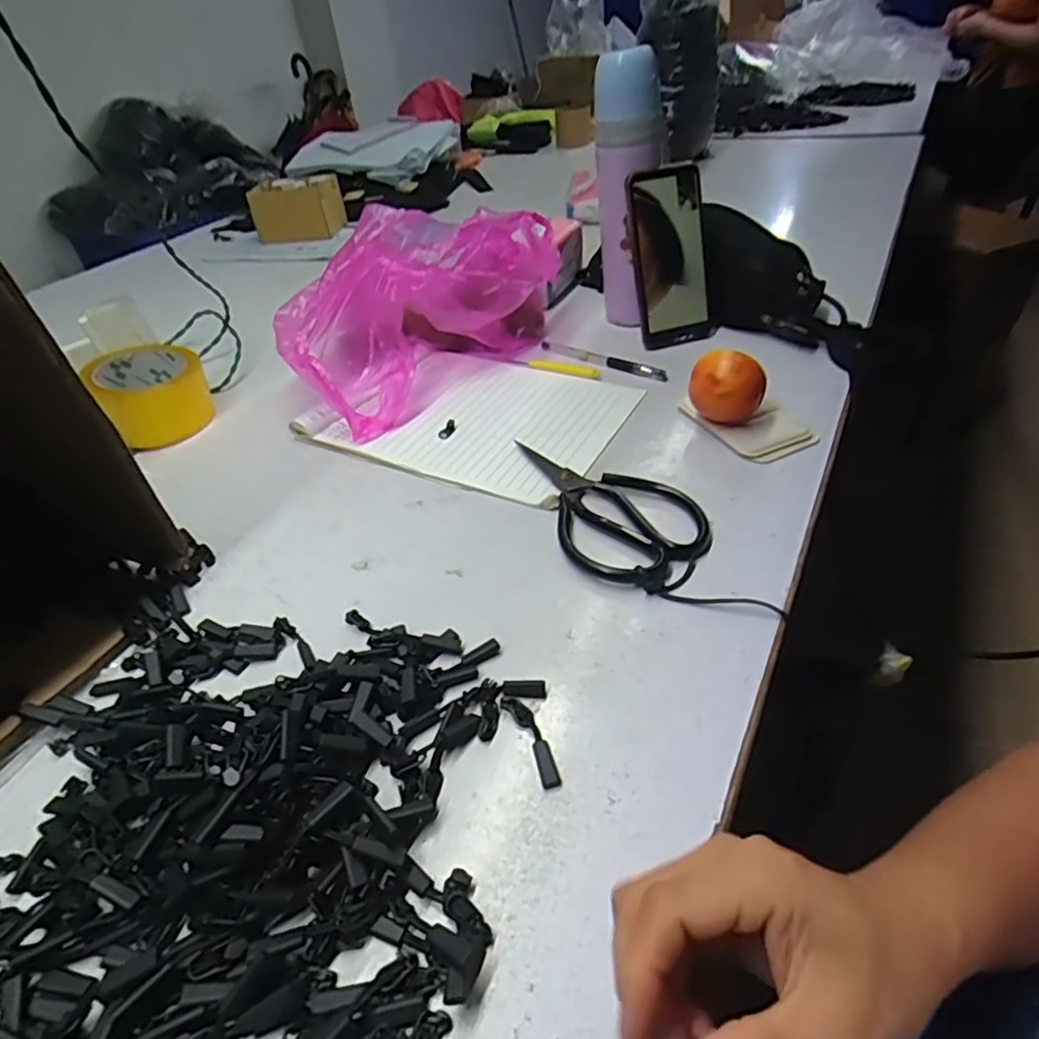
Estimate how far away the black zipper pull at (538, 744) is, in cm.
32.2
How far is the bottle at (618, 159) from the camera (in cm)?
62.2
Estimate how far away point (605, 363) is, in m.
0.622
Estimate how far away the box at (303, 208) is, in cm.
108.8
